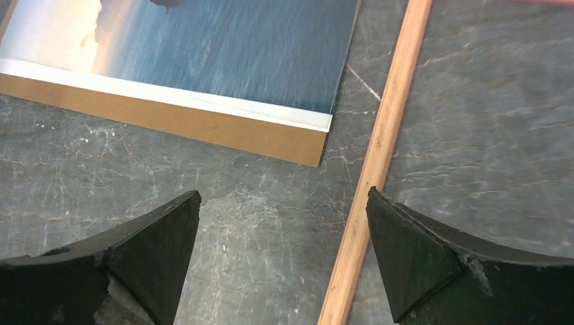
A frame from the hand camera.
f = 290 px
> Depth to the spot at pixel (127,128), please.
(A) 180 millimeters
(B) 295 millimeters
B
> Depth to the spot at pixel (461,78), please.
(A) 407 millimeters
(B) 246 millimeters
B
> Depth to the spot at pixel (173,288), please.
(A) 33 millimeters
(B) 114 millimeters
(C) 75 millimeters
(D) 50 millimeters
B
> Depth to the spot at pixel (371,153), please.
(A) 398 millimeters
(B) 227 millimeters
B
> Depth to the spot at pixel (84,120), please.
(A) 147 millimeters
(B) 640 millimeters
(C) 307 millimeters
C
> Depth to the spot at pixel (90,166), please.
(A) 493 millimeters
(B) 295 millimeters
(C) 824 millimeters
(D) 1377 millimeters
B
